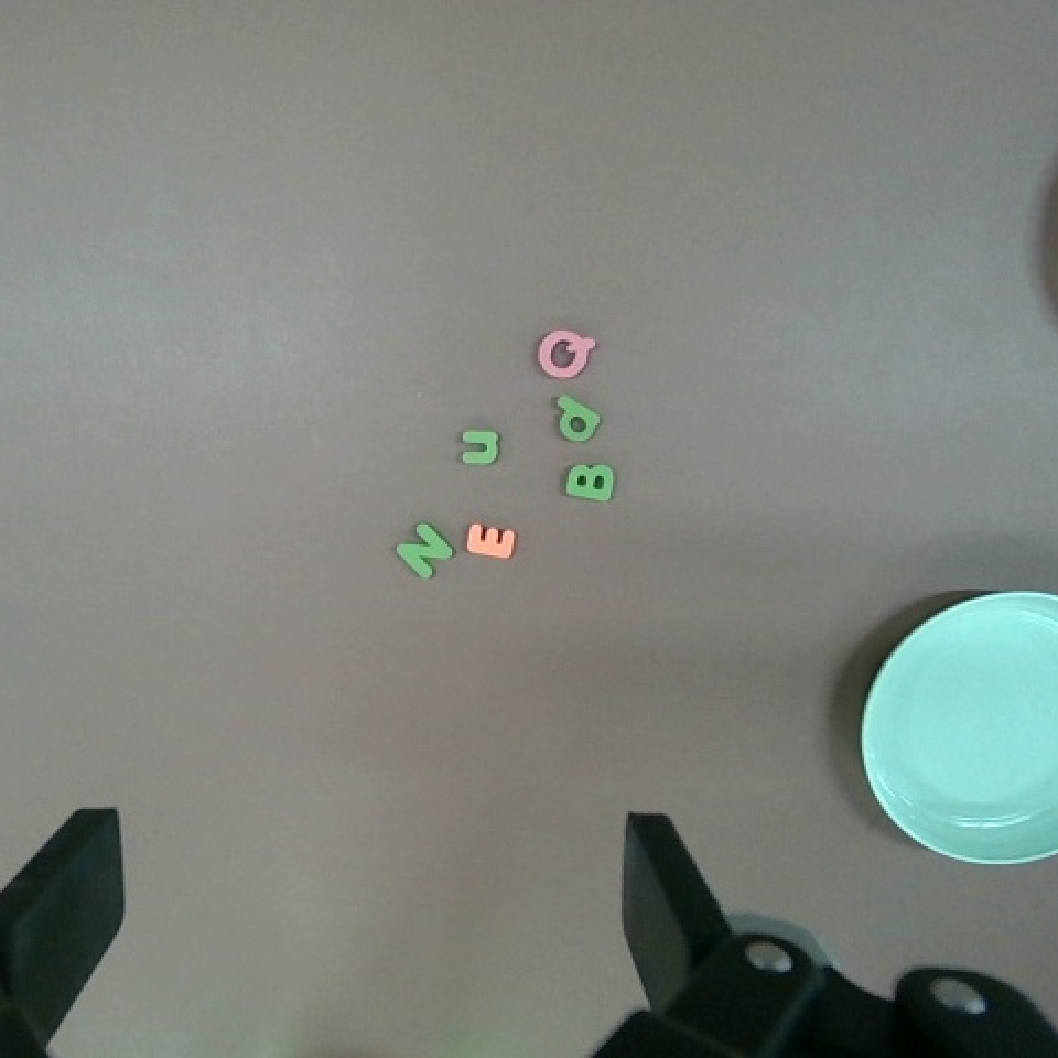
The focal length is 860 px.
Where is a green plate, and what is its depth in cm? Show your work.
Position in the image: (995, 710)
Edges: (992, 596), (992, 862)
Apparent size = 862 − 596 = 266 px
Physical size ≈ 19.4 cm
Distance = focal length × physical size / apparent size = 860 × 19.4 / 266 = 62.7 cm
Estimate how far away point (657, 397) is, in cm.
59.5
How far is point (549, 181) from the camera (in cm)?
57.9
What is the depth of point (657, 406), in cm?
59.6
